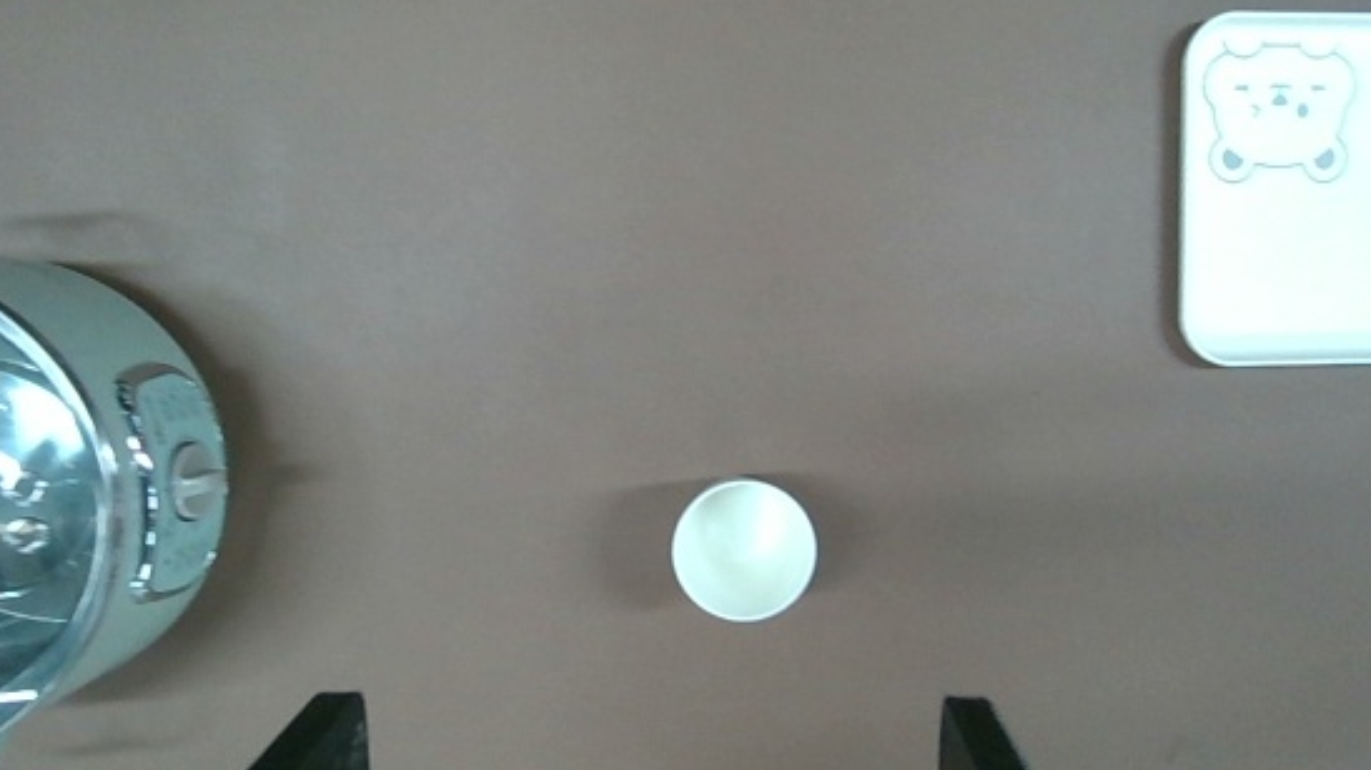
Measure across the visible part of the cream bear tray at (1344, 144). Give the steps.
Actual size ≈ 22.1 cm
Edges: (1344, 16), (1344, 362)
Apparent size = 362 − 16 = 346 px
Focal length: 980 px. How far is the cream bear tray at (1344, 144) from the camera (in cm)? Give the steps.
Distance = focal length × actual size ÷ apparent size = 980 × 22.1 ÷ 346 = 62.6 cm
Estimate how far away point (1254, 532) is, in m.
0.633
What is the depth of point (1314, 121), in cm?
61.8
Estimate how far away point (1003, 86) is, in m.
0.605
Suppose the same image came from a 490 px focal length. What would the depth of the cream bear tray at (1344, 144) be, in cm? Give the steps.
Distance = focal length × actual size ÷ apparent size = 490 × 22.1 ÷ 346 = 31.3 cm
